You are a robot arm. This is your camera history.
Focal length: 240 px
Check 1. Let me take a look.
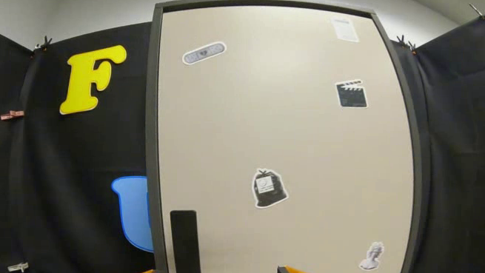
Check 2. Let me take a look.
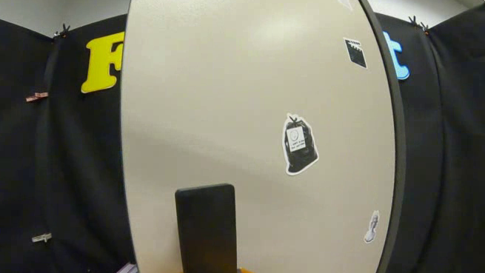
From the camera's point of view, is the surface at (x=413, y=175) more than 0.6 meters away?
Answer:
yes
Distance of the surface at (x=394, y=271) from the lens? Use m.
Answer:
0.771 meters
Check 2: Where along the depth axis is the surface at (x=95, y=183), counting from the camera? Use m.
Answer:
0.752 meters
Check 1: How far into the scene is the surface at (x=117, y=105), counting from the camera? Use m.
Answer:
0.732 meters
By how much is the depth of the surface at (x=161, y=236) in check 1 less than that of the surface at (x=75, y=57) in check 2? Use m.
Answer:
0.521 meters
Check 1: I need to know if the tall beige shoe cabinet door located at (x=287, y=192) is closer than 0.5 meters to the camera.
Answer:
yes
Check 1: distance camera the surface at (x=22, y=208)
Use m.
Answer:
0.568 meters
